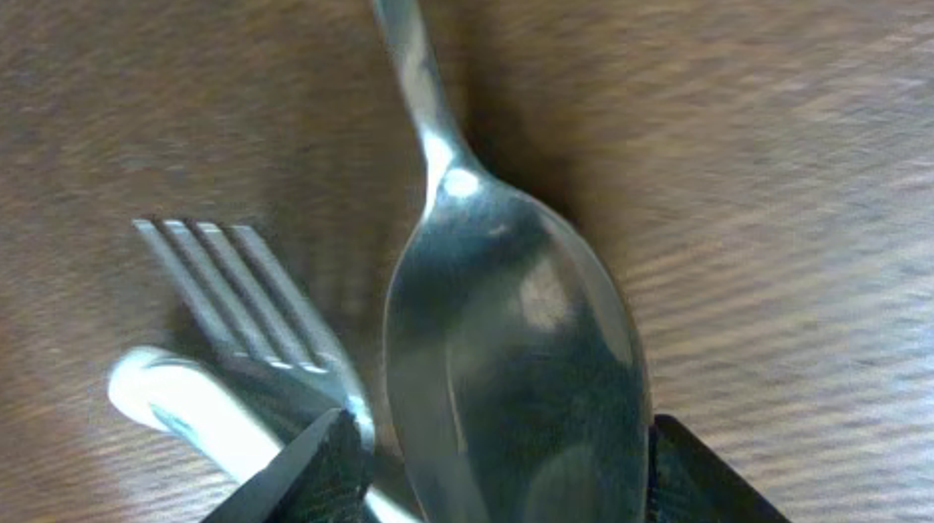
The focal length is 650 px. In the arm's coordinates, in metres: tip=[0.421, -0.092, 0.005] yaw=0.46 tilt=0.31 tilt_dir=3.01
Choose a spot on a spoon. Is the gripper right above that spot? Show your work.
Spoon: at (514, 365)
Spot straight below the gripper: (498, 431)
Offset right in the image ~ 0.002 m
Offset up in the image ~ 0.011 m
Image right, in the arm's axes = (cos(yaw), sin(yaw)) = (cos(0.46), sin(0.46)) = (0.896, 0.444)
Image up, in the arm's axes = (-sin(yaw), cos(yaw)) = (-0.444, 0.896)
Move = offset right * image right + offset up * image up = 0.002 * (0.896, 0.444) + 0.011 * (-0.444, 0.896) = (-0.003, 0.011) m
New position = tip + move = (0.421, -0.092) + (-0.003, 0.011) = (0.418, -0.081) m
Length of the move = sqrt((-0.003)**2 + 0.011**2) = 0.011 m
Lined up (within 0.02 m)? 0.011 < 0.02, so yes
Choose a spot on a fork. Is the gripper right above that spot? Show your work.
Fork: at (264, 327)
Spot straight below the gripper: (498, 431)
Offset right in the image ~ -0.047 m
Offset up in the image ~ 0.007 m
Image right, in the arm's axes = (cos(yaw), sin(yaw)) = (cos(0.46), sin(0.46)) = (0.896, 0.444)
Image up, in the arm's axes = (-sin(yaw), cos(yaw)) = (-0.444, 0.896)
Move = offset right * image right + offset up * image up = -0.047 * (0.896, 0.444) + 0.007 * (-0.444, 0.896) = (-0.045, -0.015) m
New position = tip + move = (0.421, -0.092) + (-0.045, -0.015) = (0.376, -0.107) m
Length of the move = sqrt((-0.045)**2 + (-0.015)**2) = 0.047 m
Lined up (within 0.02 m)? 0.047 >= 0.02, so no
